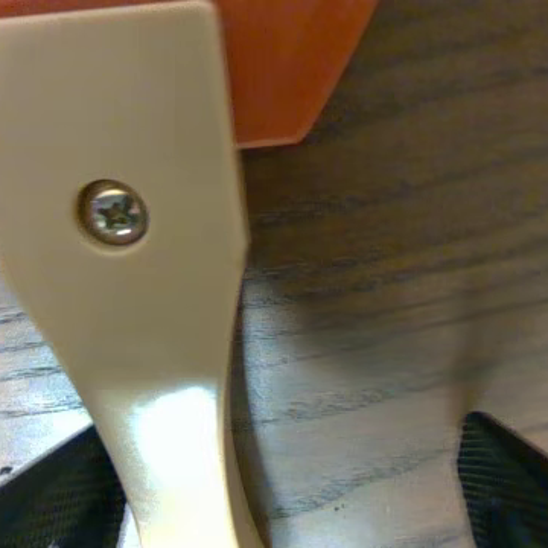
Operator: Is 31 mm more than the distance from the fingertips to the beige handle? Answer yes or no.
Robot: No
